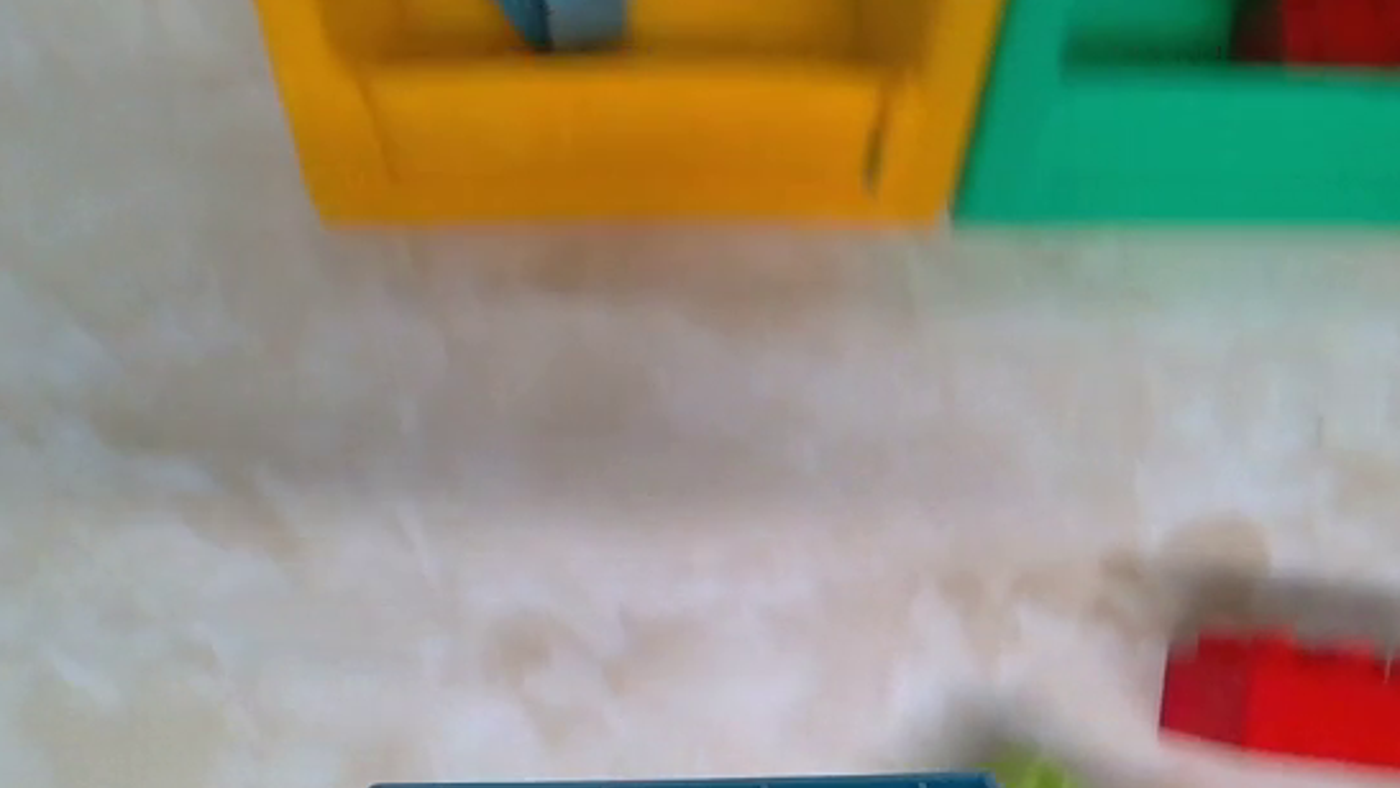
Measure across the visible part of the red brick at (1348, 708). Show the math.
True size ≈ 2.4 cm
Opposite edges: (1340, 764), (1358, 650)
Size in the image = sqrt((1358 - 1340)^2 + (764 - 650)^2) = 115 px
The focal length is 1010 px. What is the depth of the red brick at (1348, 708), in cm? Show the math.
Distance from the camera = focal length * true size / size in the image = 1010 * 2.4 / 115 = 21.1 cm
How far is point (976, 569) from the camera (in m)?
0.221
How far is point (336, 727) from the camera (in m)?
0.211
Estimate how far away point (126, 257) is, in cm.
21.3
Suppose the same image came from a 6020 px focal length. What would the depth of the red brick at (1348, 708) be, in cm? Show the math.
Distance from the camera = focal length * true size / size in the image = 6020 * 2.4 / 115 = 125.6 cm
